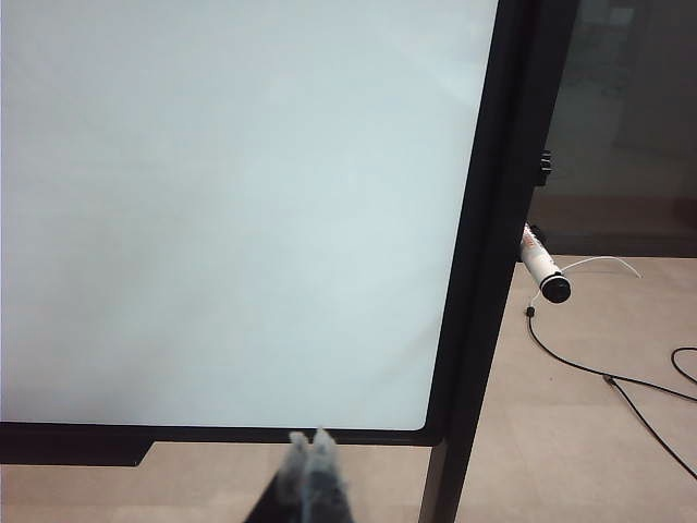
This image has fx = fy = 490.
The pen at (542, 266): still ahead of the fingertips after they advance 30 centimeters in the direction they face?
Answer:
No
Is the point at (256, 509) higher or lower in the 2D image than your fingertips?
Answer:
Lower
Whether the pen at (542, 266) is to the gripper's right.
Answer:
Yes
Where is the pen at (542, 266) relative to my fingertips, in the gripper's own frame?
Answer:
11.3 centimeters right, 7.0 centimeters down, 18.1 centimeters forward
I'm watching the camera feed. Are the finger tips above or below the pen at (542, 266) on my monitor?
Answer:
Below
